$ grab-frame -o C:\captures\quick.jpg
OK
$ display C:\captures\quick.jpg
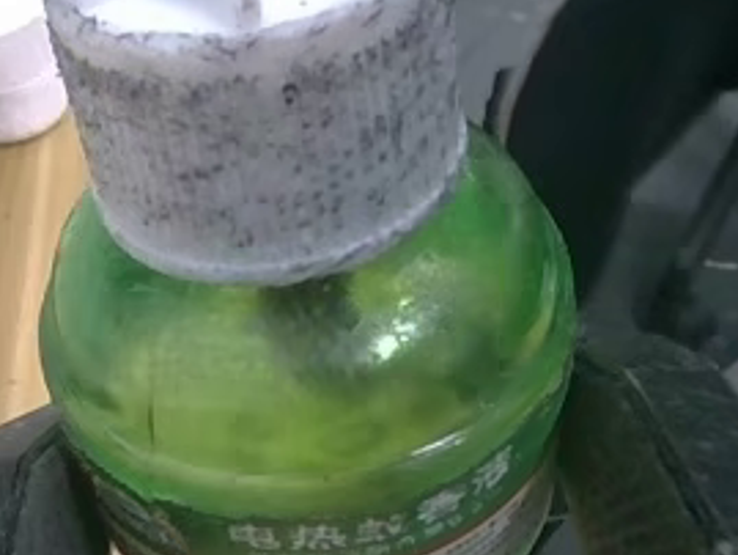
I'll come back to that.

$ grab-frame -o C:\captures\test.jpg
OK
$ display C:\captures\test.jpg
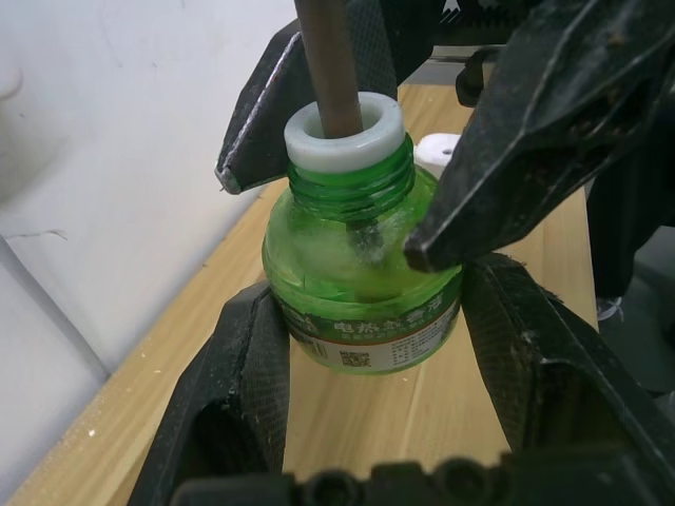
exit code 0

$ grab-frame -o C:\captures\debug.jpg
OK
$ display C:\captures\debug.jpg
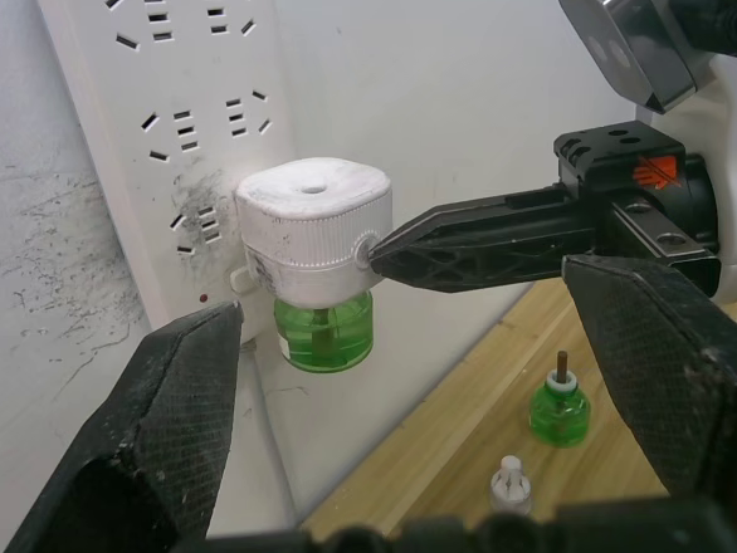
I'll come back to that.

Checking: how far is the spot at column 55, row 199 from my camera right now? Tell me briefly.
Roughly 0.185m.
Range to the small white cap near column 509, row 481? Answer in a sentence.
The small white cap near column 509, row 481 sits about 0.341m away.
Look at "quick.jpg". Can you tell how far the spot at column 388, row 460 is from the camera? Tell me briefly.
Somewhere near 0.074m.
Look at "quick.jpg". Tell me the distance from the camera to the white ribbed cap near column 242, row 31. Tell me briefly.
Maybe 0.060m.
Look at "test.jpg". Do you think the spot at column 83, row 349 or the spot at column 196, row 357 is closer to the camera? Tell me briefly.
Closer: the spot at column 196, row 357
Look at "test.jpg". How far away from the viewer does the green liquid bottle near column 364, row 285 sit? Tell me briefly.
0.075m.
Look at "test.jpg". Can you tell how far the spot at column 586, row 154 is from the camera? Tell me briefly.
Close to 0.063m.
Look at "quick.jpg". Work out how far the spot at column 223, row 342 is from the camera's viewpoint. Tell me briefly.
Roughly 0.071m.
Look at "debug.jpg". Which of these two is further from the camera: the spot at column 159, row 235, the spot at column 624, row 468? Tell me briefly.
The more distant is the spot at column 624, row 468.
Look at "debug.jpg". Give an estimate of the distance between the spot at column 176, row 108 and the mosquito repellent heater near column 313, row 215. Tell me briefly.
Somewhere around 0.069m.
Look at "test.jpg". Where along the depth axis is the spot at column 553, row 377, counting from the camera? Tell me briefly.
Maybe 0.061m.
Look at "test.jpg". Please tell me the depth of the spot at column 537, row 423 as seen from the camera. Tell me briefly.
Around 0.065m.
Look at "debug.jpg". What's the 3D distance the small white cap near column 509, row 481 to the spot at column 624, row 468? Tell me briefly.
Roughly 0.084m in a straight line.
